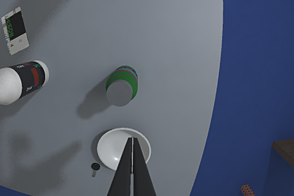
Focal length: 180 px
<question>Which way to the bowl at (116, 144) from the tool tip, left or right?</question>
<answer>Left.</answer>
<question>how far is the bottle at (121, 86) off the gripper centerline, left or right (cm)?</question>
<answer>Left: 1.3 cm.</answer>
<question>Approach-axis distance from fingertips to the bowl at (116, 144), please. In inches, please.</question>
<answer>5.7 in.</answer>
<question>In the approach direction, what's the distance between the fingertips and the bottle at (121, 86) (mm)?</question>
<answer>46 mm.</answer>
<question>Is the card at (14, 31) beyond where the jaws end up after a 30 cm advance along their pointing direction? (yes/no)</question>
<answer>No.</answer>
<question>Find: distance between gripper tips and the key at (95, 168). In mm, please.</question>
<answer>231 mm.</answer>
